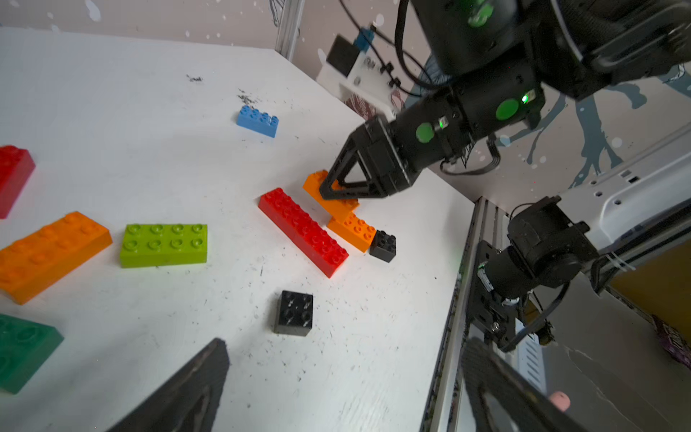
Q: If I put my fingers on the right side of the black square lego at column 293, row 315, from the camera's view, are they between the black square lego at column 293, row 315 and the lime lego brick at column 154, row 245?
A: no
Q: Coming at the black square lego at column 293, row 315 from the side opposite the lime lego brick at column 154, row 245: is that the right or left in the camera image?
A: right
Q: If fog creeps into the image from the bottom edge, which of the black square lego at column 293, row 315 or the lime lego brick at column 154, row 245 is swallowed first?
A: the black square lego
